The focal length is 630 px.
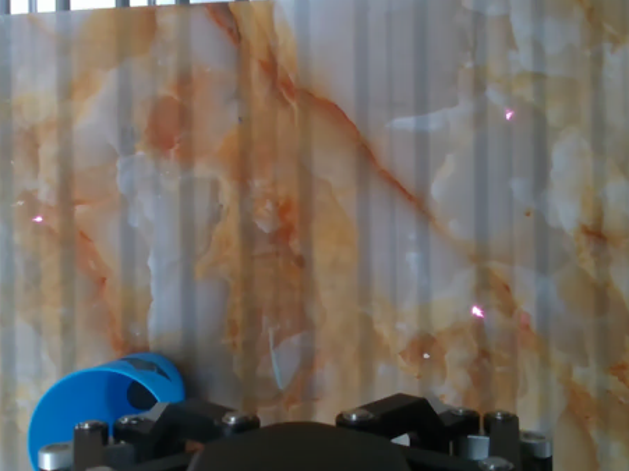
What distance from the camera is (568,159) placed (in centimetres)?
42.8

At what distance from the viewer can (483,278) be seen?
0.43 meters

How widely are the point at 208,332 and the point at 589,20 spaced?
33.2cm

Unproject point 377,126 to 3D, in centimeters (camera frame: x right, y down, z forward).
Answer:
(4.2, -7.4, 42.4)

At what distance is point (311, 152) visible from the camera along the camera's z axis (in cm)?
42.3

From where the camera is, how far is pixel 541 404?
43.0 centimetres

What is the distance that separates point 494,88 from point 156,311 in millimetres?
272

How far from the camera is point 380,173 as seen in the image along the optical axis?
0.42m

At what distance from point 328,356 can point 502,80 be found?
22.0 centimetres

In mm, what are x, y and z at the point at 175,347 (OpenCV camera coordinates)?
(-93, 75, 422)

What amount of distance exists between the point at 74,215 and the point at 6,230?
46 millimetres

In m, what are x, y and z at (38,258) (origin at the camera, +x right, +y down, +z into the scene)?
(-0.183, 0.015, 0.419)

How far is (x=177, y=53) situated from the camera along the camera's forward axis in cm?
42.0

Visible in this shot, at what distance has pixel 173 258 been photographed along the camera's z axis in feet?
1.38

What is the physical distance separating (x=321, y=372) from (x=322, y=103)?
0.18m

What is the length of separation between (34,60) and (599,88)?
0.38 meters

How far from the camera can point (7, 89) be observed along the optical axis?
1.369ft

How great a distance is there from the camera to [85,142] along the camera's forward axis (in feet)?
1.37
